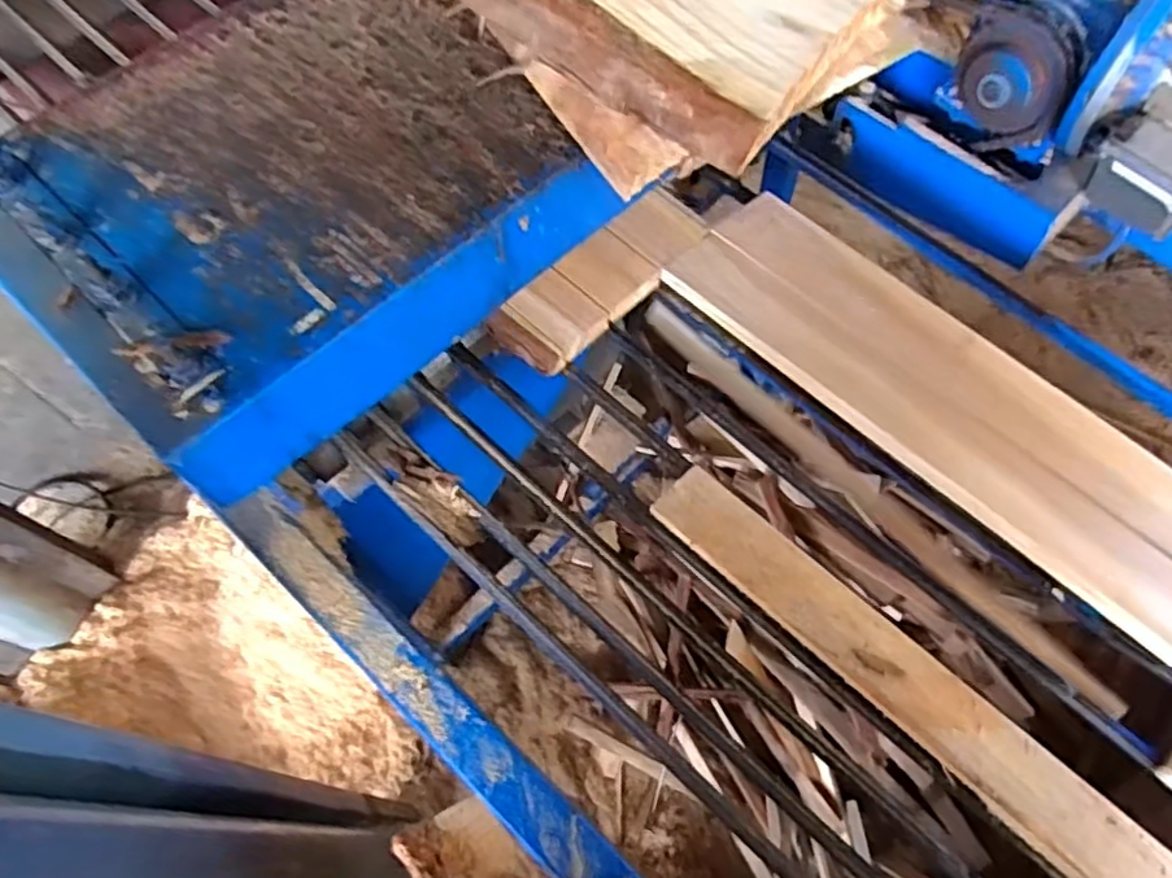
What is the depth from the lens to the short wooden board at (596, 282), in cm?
65.2
